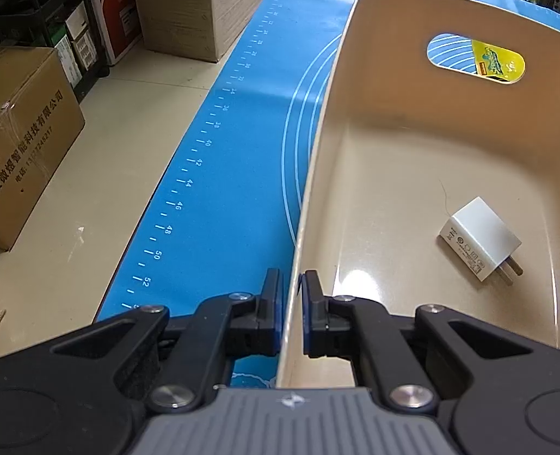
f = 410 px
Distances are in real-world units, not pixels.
line length point 510,85 to point 174,237 = 0.28 m
d(point 350,334, point 14,280) = 0.85 m
range to point 251,232 = 0.27 m
